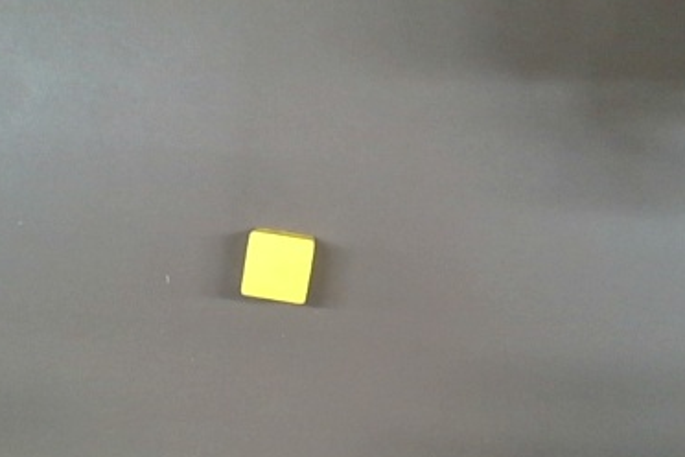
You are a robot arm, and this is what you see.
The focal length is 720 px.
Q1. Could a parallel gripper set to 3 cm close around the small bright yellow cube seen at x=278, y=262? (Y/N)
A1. N

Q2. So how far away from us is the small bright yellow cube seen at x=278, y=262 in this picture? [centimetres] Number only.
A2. 54.0

